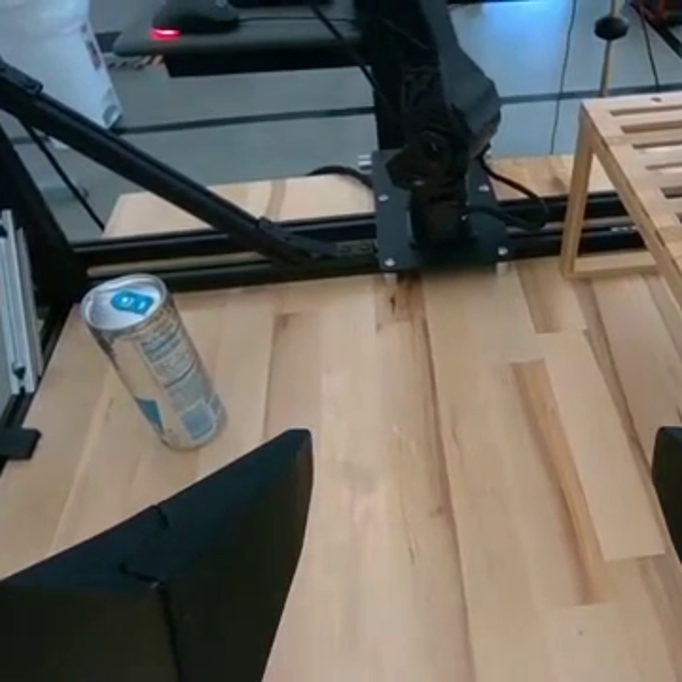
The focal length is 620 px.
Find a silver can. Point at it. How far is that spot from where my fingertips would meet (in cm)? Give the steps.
Where the fingertips would meet: at (490, 448), depth ≈ 10.9 cm
Silver can: at (131, 319), depth ≈ 37.3 cm
Ahead = object depth - fingertip depth = 37.3 - 10.9 = 26.4 cm
Right of the fingertips ≈ -19.3 cm
Down from the fingertips ≈ -3.4 cm
Distance = √(ahead² + right² + down²) = √(26.4² + (-19.3)² + (-3.4)²) = 32.9 cm
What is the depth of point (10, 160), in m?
0.482
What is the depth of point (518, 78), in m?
2.693
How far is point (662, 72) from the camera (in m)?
2.713
